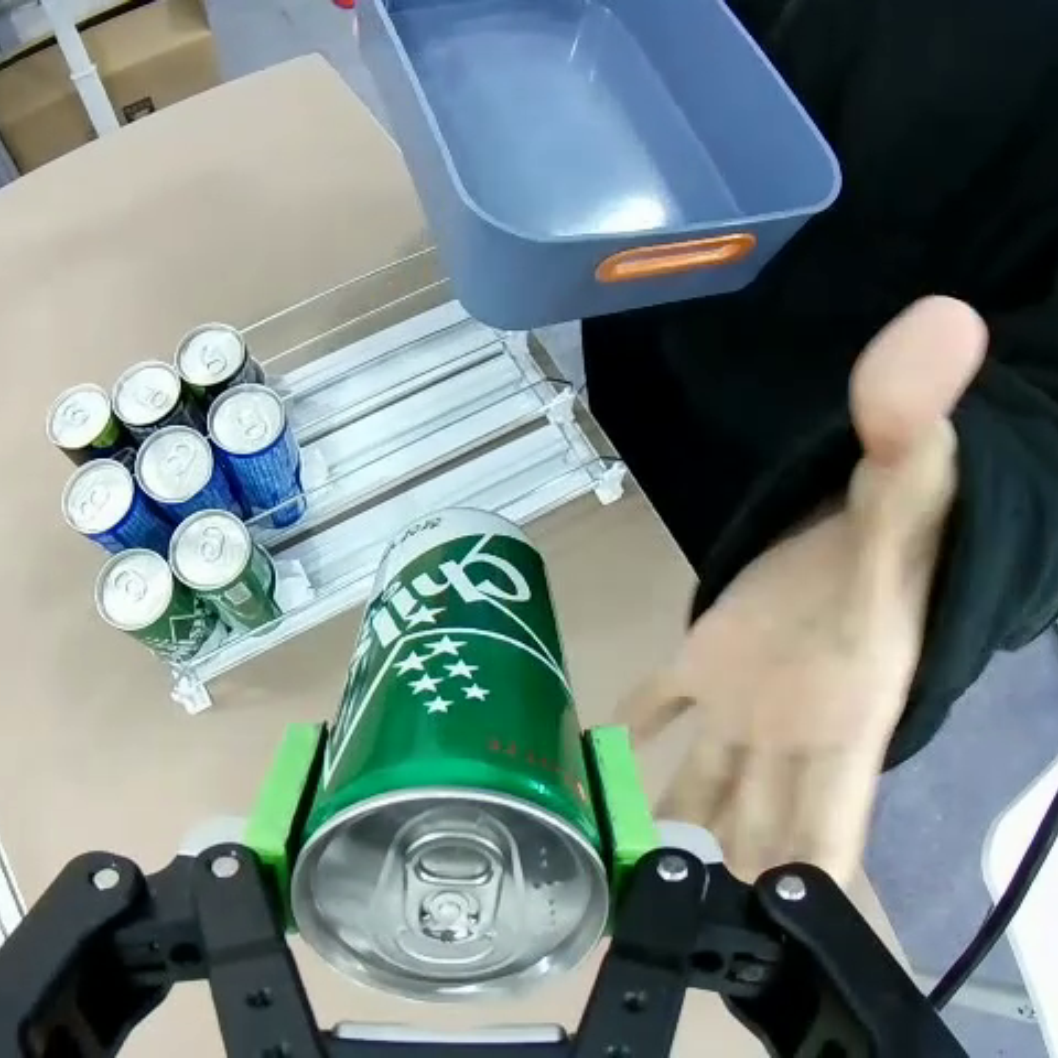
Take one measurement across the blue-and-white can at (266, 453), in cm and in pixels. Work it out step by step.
True size ~ 5.0 cm
Endpoints: (226, 468), (296, 443)
Size in pixels = sqrt((296 - 226)**2 + (468 - 443)**2) = 74 px
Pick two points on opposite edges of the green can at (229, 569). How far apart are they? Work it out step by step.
True size ~ 4.3 cm
Endpoints: (205, 594), (255, 544)
Size in pixels = sqrt((255 - 205)**2 + (594 - 544)**2) = 71 px
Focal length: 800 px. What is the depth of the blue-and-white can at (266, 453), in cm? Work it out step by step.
Depth = focal length * true size / size in pixels = 800 * 5.0 / 74 = 54.1 cm
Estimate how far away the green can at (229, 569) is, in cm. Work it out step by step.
Depth = focal length * true size / size in pixels = 800 * 4.3 / 71 = 48.5 cm
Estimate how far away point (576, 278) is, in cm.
35.1
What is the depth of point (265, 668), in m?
0.59
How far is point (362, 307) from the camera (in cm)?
69.4
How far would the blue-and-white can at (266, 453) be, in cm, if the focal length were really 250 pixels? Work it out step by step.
Depth = focal length * true size / size in pixels = 250 * 5.0 / 74 = 16.9 cm
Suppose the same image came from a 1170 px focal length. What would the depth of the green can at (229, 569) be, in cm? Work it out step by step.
Depth = focal length * true size / size in pixels = 1170 * 4.3 / 71 = 70.9 cm
